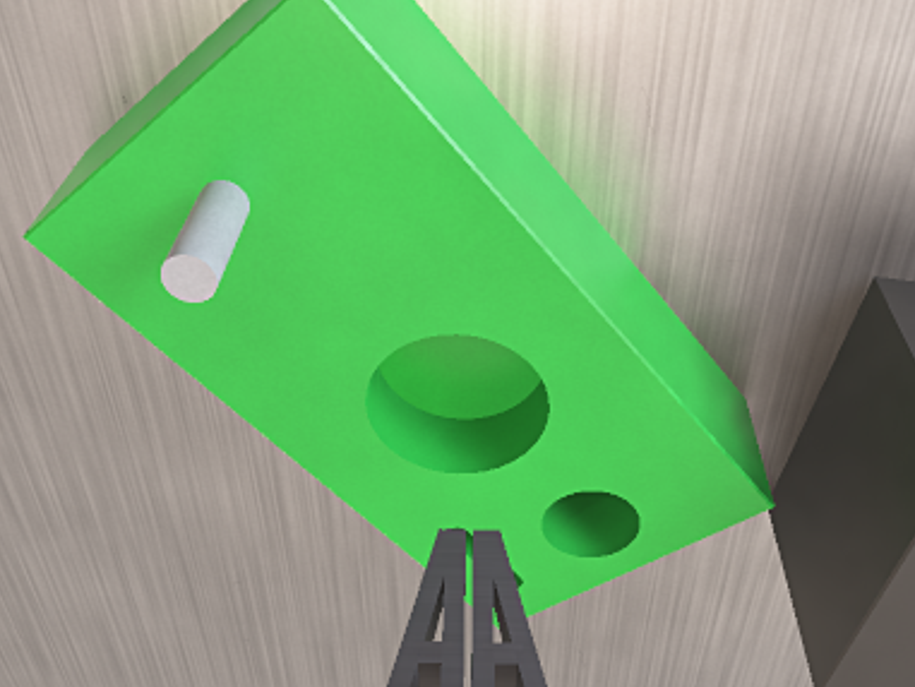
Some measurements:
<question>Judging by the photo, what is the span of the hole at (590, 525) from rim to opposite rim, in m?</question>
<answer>0.020m</answer>
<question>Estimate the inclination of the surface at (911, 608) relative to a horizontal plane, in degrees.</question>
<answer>0°</answer>
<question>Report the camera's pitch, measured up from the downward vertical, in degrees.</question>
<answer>38°</answer>
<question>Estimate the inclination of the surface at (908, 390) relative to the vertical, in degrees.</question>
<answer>0°</answer>
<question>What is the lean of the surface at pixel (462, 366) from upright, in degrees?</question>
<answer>90°</answer>
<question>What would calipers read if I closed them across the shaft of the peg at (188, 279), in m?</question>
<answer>0.008m</answer>
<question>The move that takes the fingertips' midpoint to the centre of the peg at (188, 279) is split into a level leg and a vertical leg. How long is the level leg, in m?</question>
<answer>0.048m</answer>
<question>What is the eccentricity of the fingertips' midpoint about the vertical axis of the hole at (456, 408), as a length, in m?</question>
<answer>0.017m</answer>
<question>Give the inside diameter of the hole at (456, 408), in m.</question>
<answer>0.034m</answer>
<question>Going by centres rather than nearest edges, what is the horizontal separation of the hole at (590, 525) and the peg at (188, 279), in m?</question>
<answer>0.096m</answer>
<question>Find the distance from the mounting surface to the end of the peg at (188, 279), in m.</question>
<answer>0.022m</answer>
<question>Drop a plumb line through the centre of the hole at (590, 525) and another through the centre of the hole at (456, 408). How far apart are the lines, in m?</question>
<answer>0.040m</answer>
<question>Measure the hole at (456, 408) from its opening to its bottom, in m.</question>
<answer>0.016m</answer>
